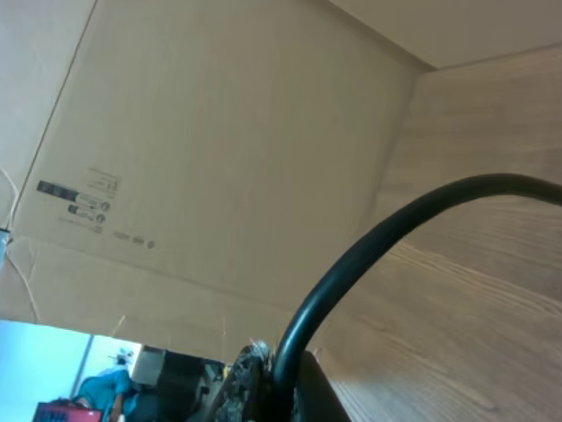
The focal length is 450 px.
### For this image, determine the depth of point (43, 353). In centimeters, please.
I'd say 361.7 centimeters.

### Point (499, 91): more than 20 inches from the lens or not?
yes

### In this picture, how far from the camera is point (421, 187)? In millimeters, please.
Looks like 878 millimeters.

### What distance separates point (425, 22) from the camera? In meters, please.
Close to 0.786 meters.

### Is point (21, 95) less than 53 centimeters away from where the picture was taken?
no

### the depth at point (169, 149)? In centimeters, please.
Around 85.5 centimeters.

